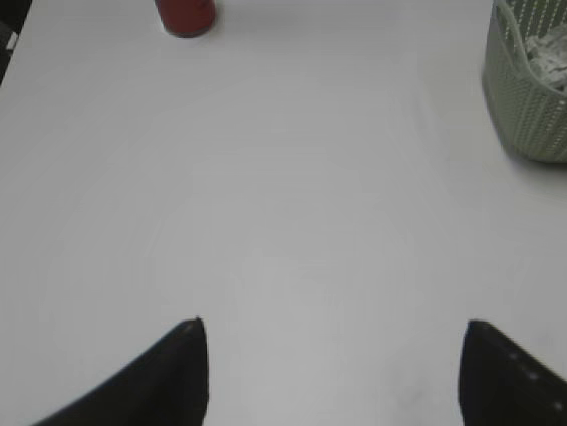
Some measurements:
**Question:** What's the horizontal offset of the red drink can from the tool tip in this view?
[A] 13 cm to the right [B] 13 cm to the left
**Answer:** [B] 13 cm to the left

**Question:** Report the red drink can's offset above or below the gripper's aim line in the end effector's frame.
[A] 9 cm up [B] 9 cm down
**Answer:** [A] 9 cm up

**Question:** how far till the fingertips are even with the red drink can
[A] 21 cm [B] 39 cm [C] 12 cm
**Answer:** [B] 39 cm

